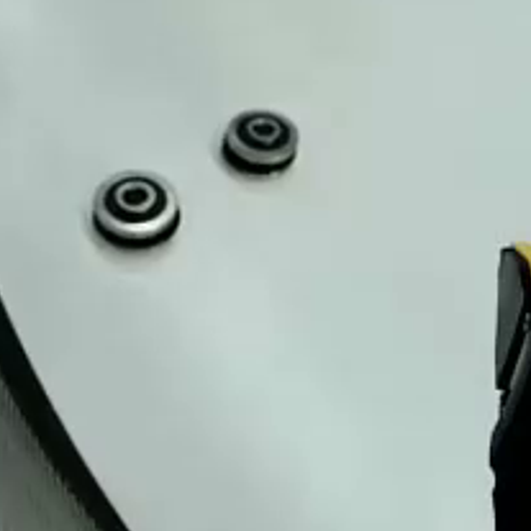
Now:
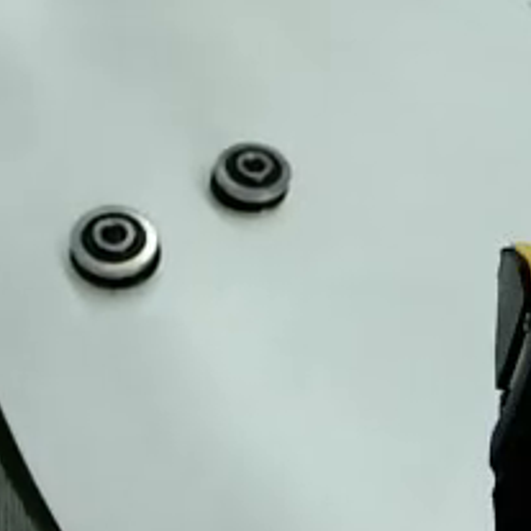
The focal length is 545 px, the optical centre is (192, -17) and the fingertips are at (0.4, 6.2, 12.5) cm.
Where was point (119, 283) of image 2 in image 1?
[141, 243]
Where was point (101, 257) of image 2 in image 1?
[123, 219]
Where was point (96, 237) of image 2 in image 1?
[118, 199]
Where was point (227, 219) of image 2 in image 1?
[240, 182]
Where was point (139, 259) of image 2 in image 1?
[159, 220]
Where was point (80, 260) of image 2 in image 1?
[103, 222]
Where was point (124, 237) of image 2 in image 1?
[145, 199]
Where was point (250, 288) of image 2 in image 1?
[265, 246]
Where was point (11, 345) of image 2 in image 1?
[40, 303]
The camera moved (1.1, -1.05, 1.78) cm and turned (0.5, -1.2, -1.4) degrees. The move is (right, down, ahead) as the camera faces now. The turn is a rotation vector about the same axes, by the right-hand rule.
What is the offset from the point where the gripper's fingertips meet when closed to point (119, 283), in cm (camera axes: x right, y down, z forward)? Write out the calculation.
Match in image 1: (141, 243)
Lens distortion: too large to triangulate
Estimated depth: about 22.3 cm
Right of the camera: about -3.4 cm
Down from the camera: about 13.8 cm
Offset = (right, down, depth) - fingertips = (-3.4, 13.8, 22.3) - (0.4, 6.2, 12.5) = (-3.8, 7.6, 9.8) cm
Between the fingers? no
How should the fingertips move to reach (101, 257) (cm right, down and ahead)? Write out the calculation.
Match in image 1: (123, 219)
Lens distortion: too large to triangulate
Estimated depth: about 22.3 cm
Right of the camera: about -4.1 cm
Down from the camera: about 12.5 cm
Offset = (right, down, depth) - fingertips = (-4.1, 12.5, 22.3) - (0.4, 6.2, 12.5) = (-4.5, 6.3, 9.8) cm
Between the fingers? no
